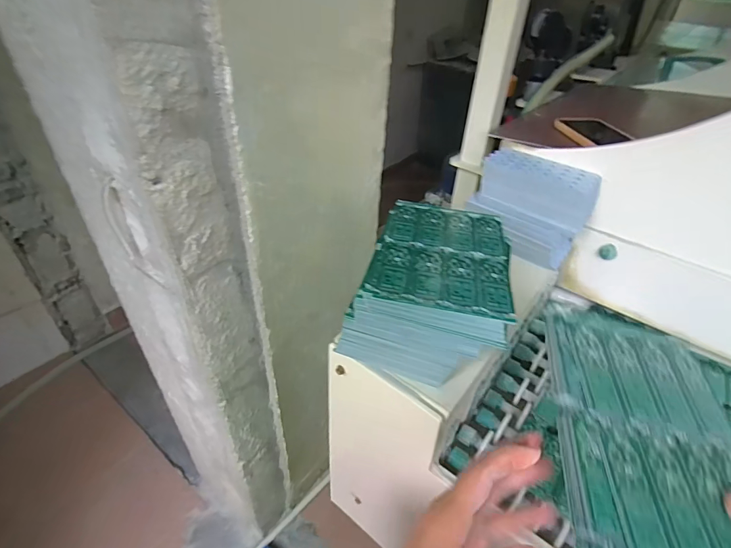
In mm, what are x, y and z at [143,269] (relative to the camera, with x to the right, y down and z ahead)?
(-352, -7, 634)

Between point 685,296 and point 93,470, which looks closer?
point 685,296

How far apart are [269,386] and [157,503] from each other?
148.9 cm

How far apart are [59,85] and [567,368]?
626 mm

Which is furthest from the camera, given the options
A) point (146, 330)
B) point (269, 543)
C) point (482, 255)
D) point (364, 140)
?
point (269, 543)

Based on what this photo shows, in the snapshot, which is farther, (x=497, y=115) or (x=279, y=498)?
(x=279, y=498)

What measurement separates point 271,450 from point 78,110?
2.867 ft

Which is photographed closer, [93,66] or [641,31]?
[93,66]

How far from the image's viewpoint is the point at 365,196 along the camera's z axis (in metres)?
0.843

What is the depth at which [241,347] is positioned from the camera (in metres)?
0.751

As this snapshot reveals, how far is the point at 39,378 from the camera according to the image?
6.170 ft

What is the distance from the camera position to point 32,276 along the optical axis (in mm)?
1678

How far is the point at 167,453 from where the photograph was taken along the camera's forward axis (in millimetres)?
1538

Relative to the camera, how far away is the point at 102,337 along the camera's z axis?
2.048 metres

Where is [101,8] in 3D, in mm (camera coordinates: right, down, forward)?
(-235, -237, 356)

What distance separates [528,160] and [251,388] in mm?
679

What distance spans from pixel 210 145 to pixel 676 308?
3.401 feet

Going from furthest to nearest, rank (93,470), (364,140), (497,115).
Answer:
(93,470) → (364,140) → (497,115)

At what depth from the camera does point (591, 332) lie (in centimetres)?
31.7

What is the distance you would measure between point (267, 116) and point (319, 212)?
22.6 centimetres

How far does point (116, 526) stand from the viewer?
5.807ft

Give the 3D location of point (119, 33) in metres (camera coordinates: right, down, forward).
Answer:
(-0.231, -0.226, 0.376)

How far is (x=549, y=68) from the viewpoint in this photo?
834 millimetres
